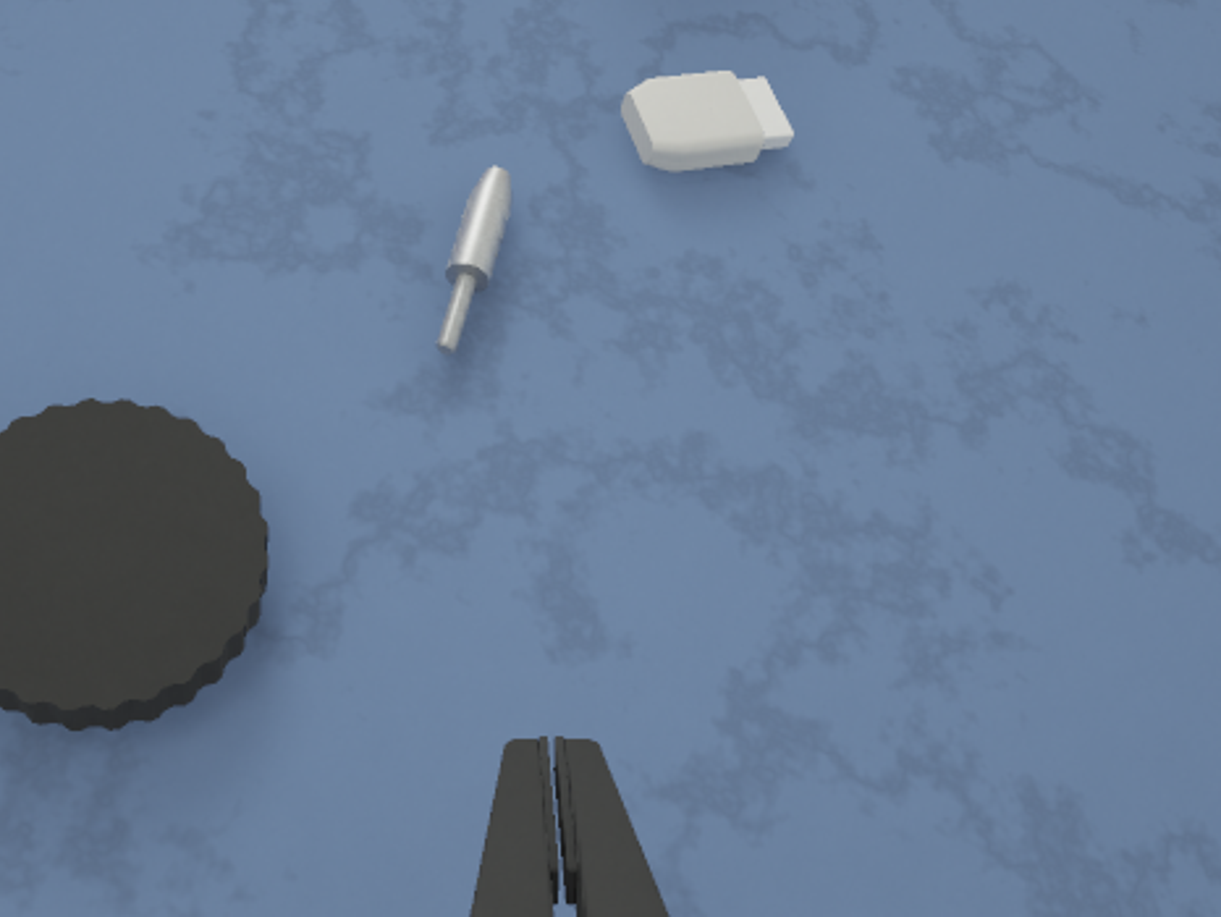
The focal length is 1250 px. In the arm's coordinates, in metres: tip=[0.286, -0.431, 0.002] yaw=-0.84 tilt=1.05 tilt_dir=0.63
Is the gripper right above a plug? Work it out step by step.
Plug: at (475, 250)
Spot straight below the gripper: (463, 851)
Offset right in the picture ~ 0.002 m
Offset up in the picture ~ 0.113 m
Picture right, in the arm's axes = (cos(yaw), sin(yaw)) = (cos(-0.84), sin(-0.84)) = (0.667, -0.745)
Picture up, in the arm's axes = (-sin(yaw), cos(yaw)) = (0.745, 0.667)
Move = offset right * picture right + offset up * picture up = 0.002 * (0.667, -0.745) + 0.113 * (0.745, 0.667) = (0.086, 0.074) m
Target = tip + move = (0.286, -0.431) + (0.086, 0.074) = (0.372, -0.357) m
Length of the move = sqrt(0.086**2 + 0.074**2) = 0.113 m
Lined up (within 0.02 m)? 0.113 >= 0.02, so no
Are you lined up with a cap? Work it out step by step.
Cap: at (95, 564)
Spot straight below the gripper: (463, 851)
Offset right in the picture ~ -0.061 m
Offset up in the picture ~ 0.041 m
Picture right, in the arm's axes = (cos(yaw), sin(yaw)) = (cos(-0.84), sin(-0.84)) = (0.667, -0.745)
Picture up, in the arm's axes = (-sin(yaw), cos(yaw)) = (0.745, 0.667)
Move = offset right * picture right + offset up * picture up = -0.061 * (0.667, -0.745) + 0.041 * (0.745, 0.667) = (-0.010, 0.073) m
Target = tip + move = (0.286, -0.431) + (-0.010, 0.073) = (0.276, -0.358) m
Length of the move = sqrt((-0.010)**2 + 0.073**2) = 0.074 m
Lined up (within 0.02 m)? 0.074 >= 0.02, so no
